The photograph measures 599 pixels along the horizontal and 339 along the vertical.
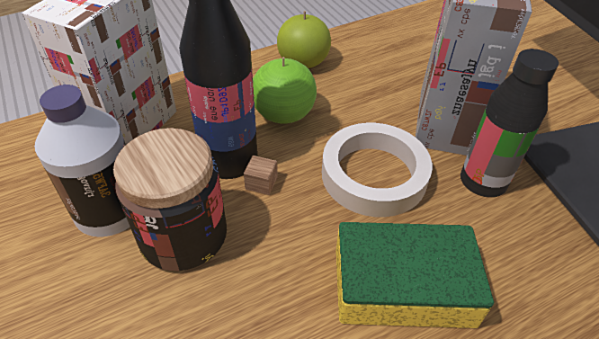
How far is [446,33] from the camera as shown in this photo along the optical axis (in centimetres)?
41.6

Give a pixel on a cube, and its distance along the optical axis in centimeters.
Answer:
[260, 174], 45.3 centimeters

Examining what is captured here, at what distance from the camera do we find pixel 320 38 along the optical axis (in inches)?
22.41

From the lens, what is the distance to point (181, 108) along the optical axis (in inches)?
21.83

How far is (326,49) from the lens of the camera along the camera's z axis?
0.584 metres

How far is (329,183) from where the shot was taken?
18.17 inches

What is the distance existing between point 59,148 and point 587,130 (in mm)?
520

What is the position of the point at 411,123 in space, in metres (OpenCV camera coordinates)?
(0.126, -0.052, 0.543)

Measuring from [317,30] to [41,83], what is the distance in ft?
6.333

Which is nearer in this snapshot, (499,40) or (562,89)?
(499,40)

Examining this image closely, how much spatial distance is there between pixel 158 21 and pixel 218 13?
2288 millimetres

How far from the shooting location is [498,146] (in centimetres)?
42.5

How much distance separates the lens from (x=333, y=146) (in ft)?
1.583

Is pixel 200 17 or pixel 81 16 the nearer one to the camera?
pixel 200 17

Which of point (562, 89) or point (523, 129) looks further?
point (562, 89)

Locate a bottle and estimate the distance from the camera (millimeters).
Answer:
(509,124), 406 millimeters

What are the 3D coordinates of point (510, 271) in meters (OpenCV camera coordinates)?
(0.180, 0.087, 0.418)

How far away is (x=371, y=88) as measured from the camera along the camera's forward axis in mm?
585

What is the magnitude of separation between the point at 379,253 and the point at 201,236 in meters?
0.142

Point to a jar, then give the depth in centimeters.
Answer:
[172,198], 34.0 centimeters
